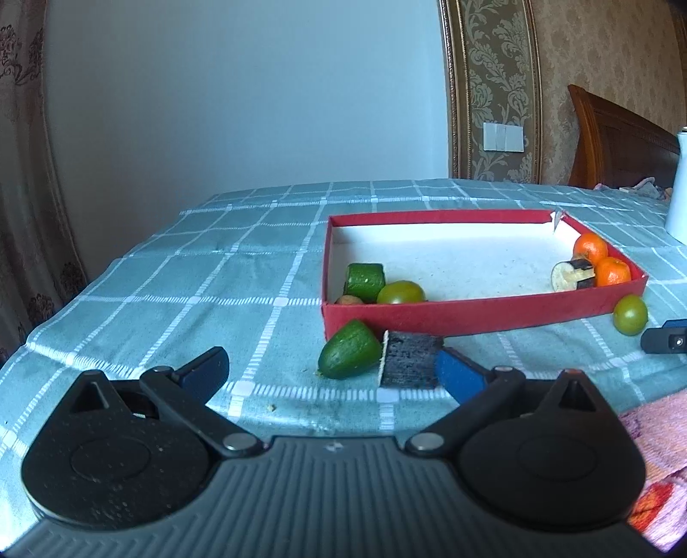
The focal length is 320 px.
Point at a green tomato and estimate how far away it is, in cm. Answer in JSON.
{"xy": [399, 291], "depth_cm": 21.9}
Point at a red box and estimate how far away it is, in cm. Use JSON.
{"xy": [485, 262], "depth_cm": 30.9}
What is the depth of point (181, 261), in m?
0.373
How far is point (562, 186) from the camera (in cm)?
62.7
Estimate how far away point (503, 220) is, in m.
0.363
